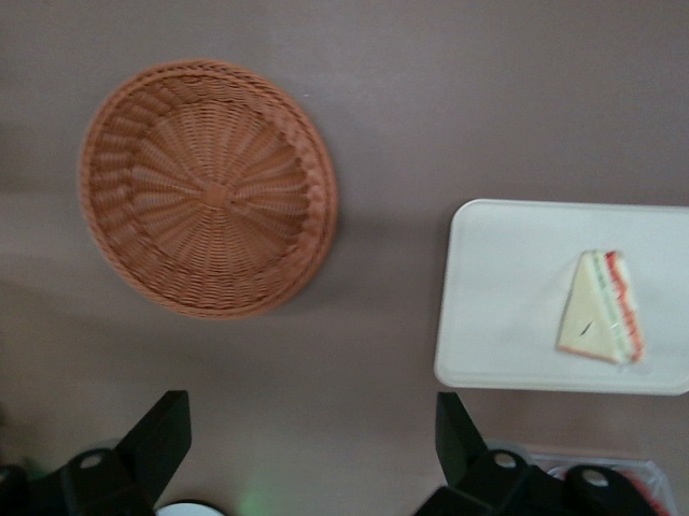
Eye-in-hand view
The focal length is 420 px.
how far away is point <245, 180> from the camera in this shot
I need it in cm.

50.4 cm

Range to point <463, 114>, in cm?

49.3 cm

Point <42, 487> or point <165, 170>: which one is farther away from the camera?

Point <165, 170>

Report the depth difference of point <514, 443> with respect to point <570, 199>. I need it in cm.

10.9 cm

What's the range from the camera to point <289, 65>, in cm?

47.8 cm

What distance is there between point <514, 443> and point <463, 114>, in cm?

48.4 cm

